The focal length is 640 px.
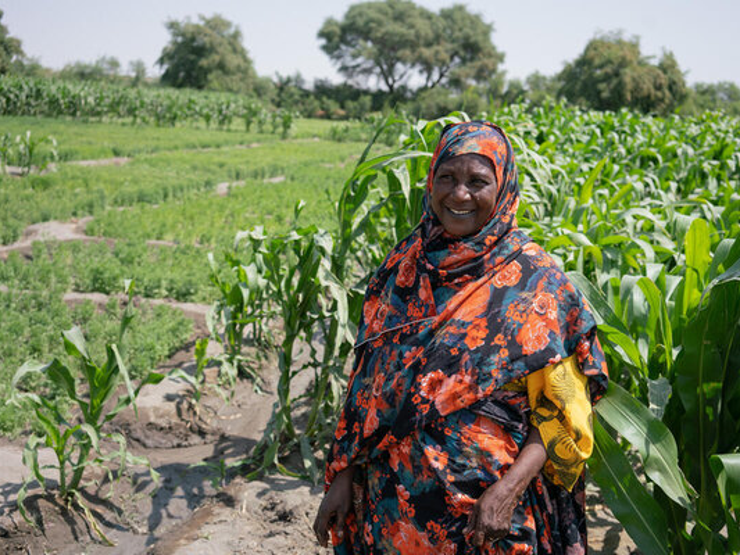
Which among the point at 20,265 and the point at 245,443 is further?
the point at 20,265

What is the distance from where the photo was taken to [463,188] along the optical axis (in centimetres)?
160

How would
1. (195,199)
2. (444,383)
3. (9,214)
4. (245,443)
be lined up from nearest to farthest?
(444,383) → (245,443) → (9,214) → (195,199)

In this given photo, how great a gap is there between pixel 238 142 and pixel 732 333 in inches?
795

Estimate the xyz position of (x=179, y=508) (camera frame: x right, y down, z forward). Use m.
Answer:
(-0.90, 1.10, 3.03)

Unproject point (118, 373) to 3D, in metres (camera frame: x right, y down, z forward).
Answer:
(-1.10, 0.42, 2.81)

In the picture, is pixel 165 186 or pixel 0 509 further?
pixel 165 186

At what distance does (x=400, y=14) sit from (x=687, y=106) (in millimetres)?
32618

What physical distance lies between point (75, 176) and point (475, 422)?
413 inches

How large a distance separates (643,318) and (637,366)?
0.19 metres

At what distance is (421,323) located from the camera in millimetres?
1637

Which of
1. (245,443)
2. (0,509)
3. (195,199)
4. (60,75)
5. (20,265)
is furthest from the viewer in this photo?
(60,75)

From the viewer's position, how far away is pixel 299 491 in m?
3.07

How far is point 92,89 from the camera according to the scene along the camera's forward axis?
81.8 ft

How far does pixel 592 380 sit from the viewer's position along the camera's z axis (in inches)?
63.5

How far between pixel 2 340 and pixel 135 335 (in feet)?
2.76

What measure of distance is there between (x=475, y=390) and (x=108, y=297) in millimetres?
4666

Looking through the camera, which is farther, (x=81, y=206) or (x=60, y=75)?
(x=60, y=75)

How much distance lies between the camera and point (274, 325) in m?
5.34

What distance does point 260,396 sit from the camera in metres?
4.21

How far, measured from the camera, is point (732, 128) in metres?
11.2

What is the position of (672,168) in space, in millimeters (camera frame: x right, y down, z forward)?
(3158, -1137, 6582)

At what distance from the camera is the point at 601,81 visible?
31.5m
